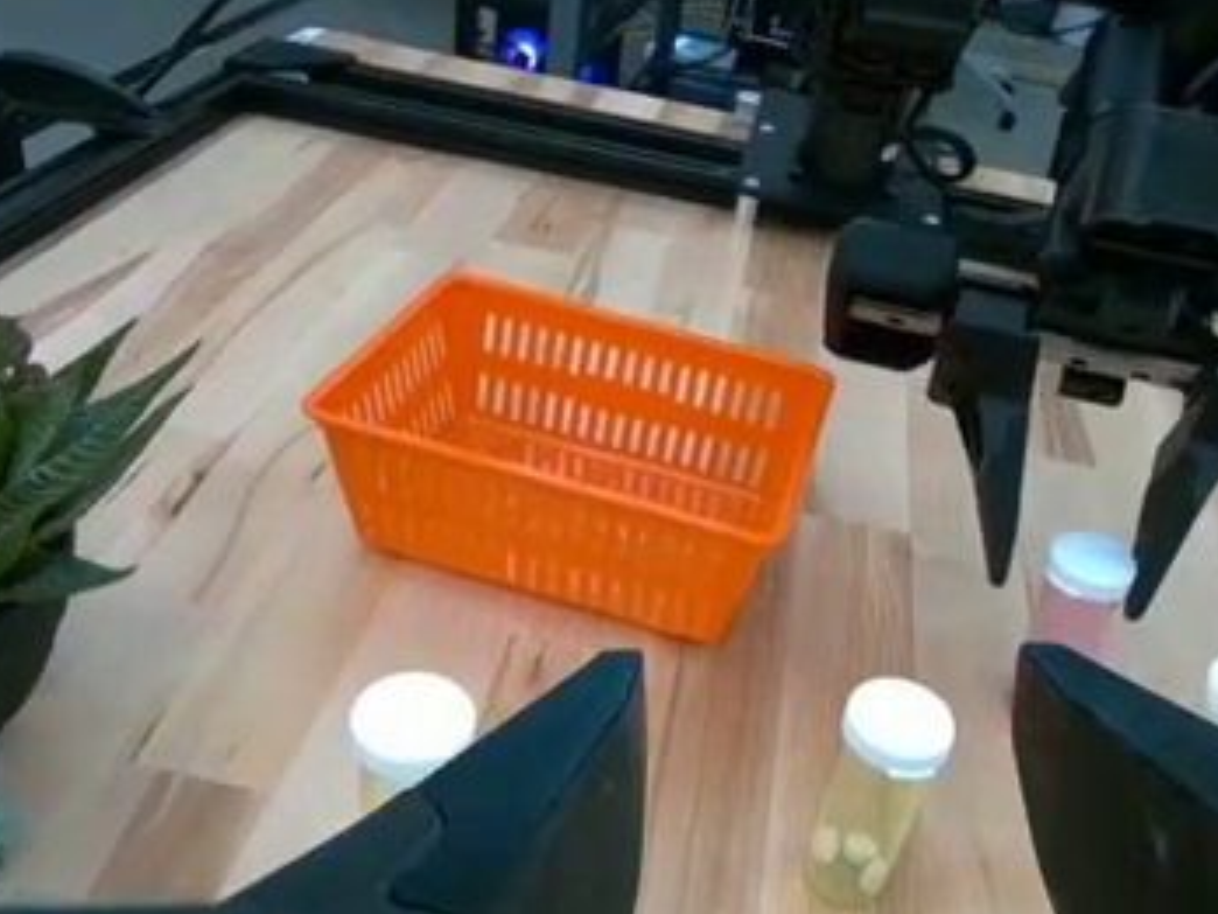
please estimate depth for the orange basket
Measure in centimeters. Answer in a sentence.
Answer:
It's roughly 33.2 centimeters from the lens.
The white cap at x=897, y=723 — how wide is it in reality, in centimeters? Tell me briefly.
Answer:
Somewhere near 2.6 centimeters.
Next, the distance between the orange basket at x=565, y=488 and the white cap at x=897, y=723. Measure in centimeters. Tell me briefly.
Answer:
Roughly 12.2 centimeters in a straight line.
